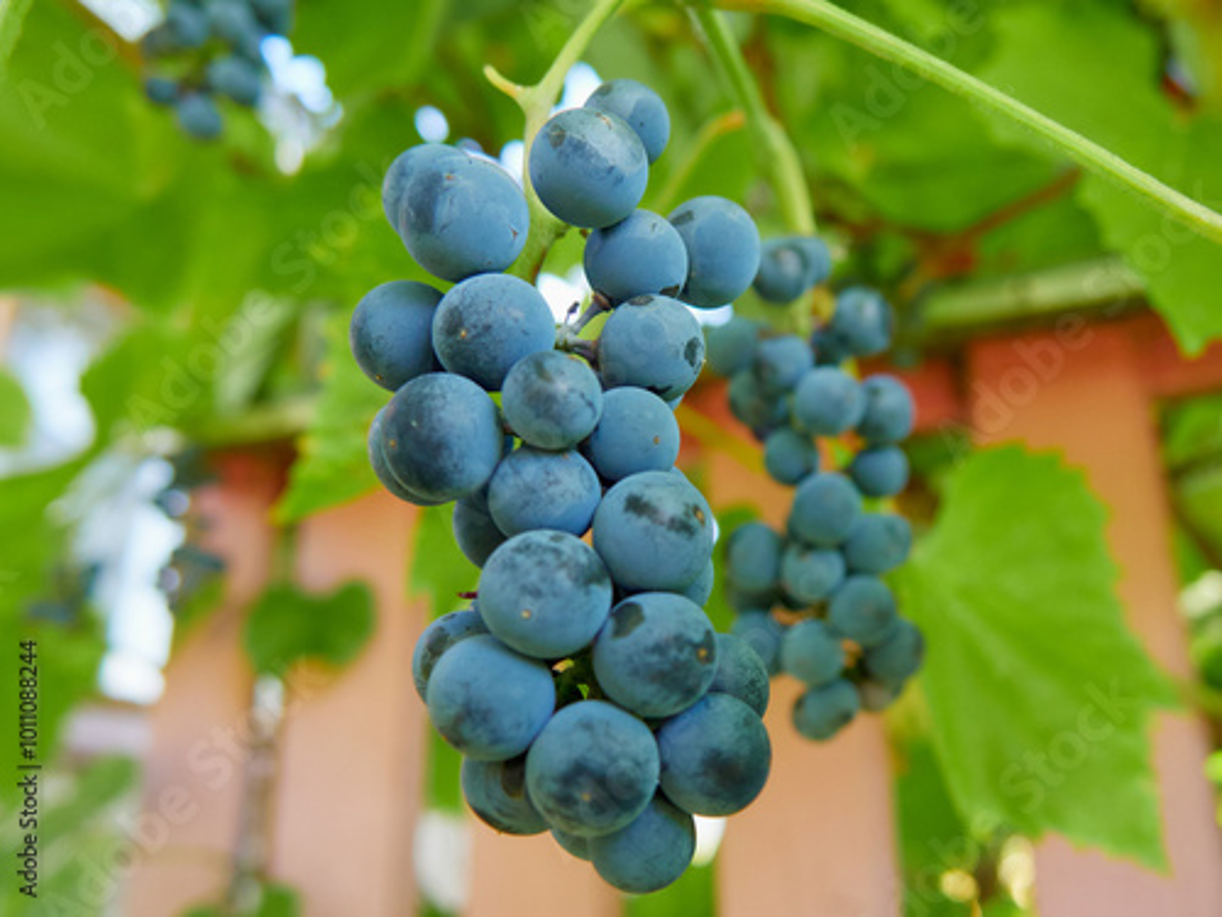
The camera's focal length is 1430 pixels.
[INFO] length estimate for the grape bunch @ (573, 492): 100 millimeters
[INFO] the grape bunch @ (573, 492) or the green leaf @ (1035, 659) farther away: the green leaf
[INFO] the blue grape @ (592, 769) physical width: 17 millimeters
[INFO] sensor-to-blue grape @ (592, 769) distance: 173 millimeters
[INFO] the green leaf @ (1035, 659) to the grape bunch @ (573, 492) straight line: 194 millimeters
